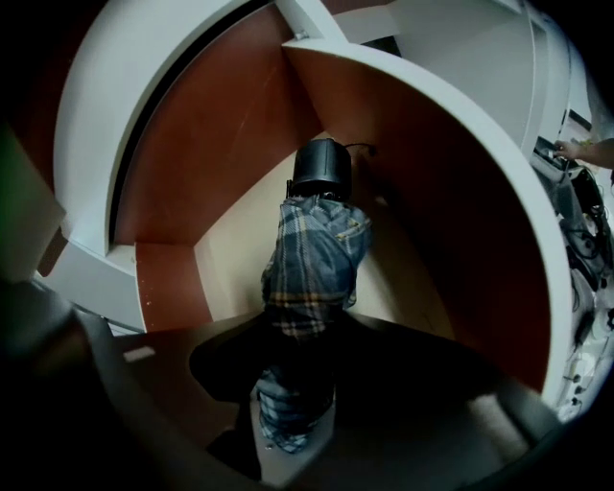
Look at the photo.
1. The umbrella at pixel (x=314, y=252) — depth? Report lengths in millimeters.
~77 millimeters
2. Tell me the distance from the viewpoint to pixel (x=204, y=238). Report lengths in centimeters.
~20.5 centimeters
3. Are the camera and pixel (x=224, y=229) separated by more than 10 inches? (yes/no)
No
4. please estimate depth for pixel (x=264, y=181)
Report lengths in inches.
~6.6 inches
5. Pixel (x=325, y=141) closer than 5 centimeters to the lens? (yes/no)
No
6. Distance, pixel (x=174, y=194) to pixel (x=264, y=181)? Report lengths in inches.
~4.1 inches
